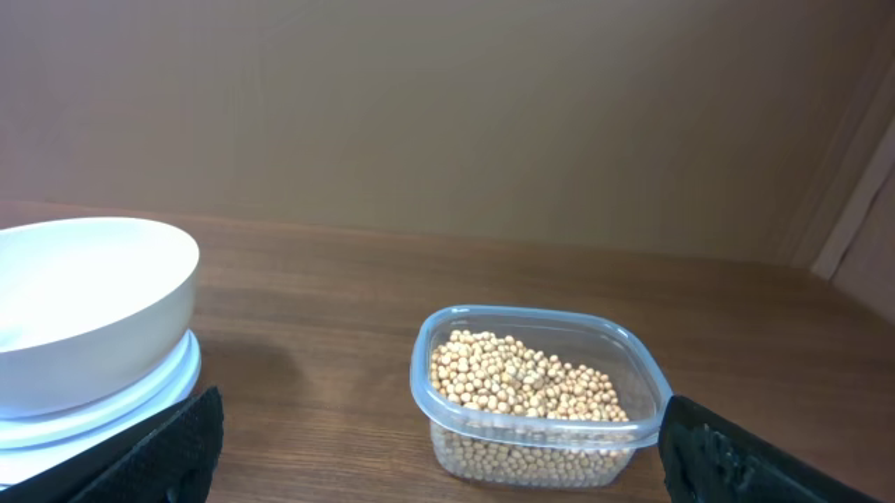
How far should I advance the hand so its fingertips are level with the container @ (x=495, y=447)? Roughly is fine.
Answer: approx. 12 centimetres
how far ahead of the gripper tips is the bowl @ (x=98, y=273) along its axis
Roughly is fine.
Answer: approx. 24 centimetres
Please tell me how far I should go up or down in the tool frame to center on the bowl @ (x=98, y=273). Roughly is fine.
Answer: 9 centimetres down
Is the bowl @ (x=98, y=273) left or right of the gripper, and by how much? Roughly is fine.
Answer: 27 centimetres to the left
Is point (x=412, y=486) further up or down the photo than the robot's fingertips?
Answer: down
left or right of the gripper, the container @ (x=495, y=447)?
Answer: right
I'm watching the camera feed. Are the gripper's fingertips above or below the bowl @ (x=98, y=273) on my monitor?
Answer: below
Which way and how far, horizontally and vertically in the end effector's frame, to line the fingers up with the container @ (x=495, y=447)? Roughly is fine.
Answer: 3 centimetres to the right; 14 centimetres down
